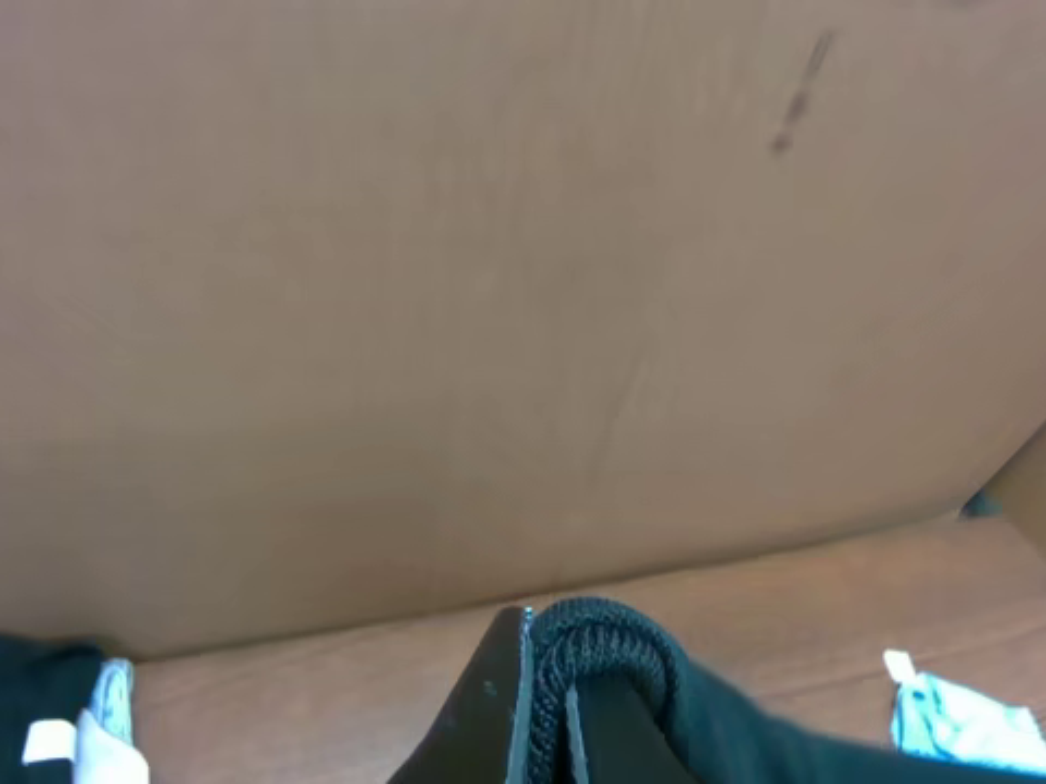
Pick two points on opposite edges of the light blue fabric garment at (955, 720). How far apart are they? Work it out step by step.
True size ~ 15.8 cm
Edge pixels: (894, 708), (1043, 738)
Apparent size = sqrt((1043 - 894)**2 + (738 - 708)**2) = 152 px
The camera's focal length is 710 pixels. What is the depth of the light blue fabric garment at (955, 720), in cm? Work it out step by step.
Distance from the camera = focal length * true size / apparent size = 710 * 15.8 / 152 = 73.8 cm
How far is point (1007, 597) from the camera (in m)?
0.894
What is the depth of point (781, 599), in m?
0.840
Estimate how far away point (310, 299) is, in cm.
43.4
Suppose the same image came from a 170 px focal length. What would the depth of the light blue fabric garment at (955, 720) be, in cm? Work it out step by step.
Distance from the camera = focal length * true size / apparent size = 170 * 15.8 / 152 = 17.7 cm
